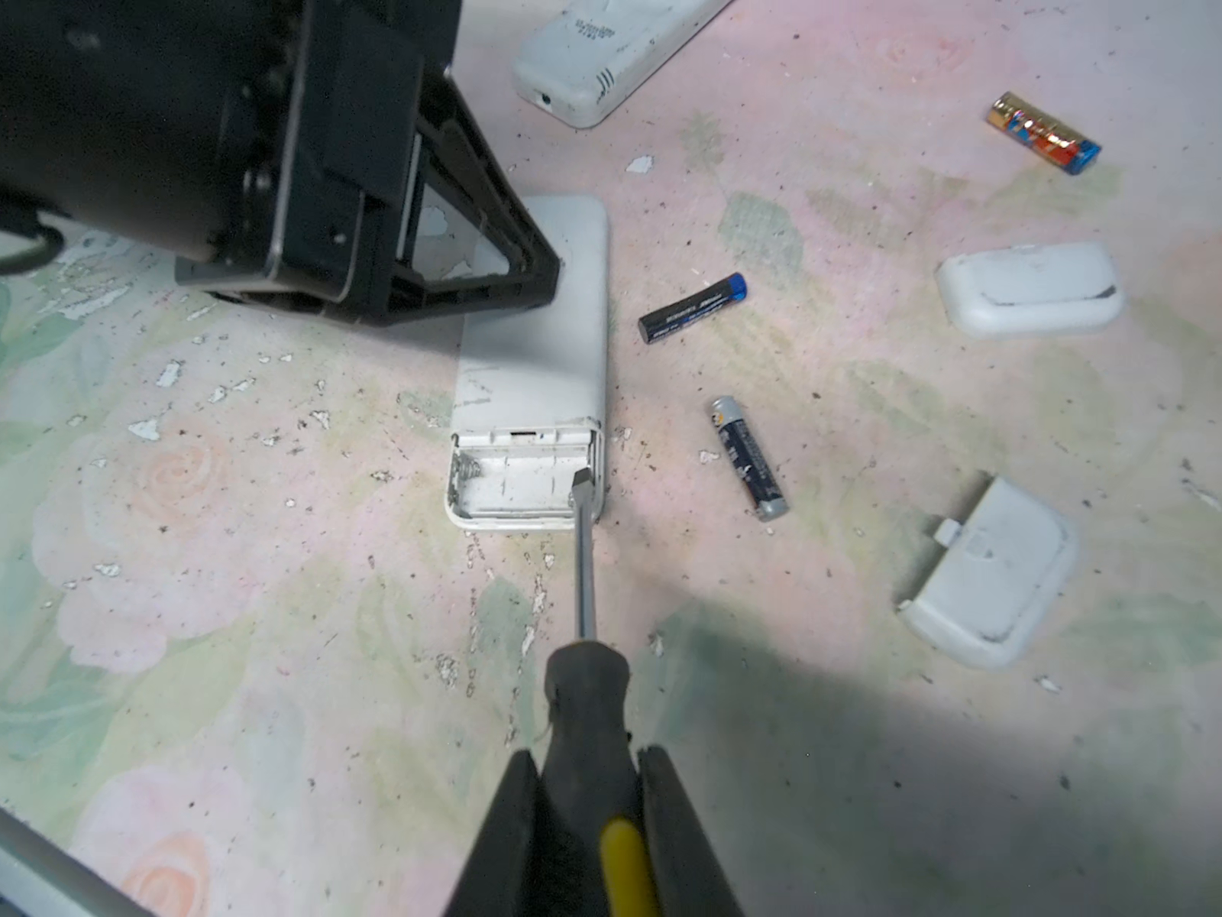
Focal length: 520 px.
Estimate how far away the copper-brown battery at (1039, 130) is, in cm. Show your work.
Actual size ≈ 4.3 cm
Edge pixels: (994, 103), (1090, 162)
Size in the image = sqrt((1090 - 994)^2 + (162 - 103)^2) = 113 px
Depth = focal length * actual size / size in the image = 520 * 4.3 / 113 = 19.8 cm
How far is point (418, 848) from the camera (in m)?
0.151
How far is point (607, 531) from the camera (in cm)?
17.7
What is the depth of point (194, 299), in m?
0.236
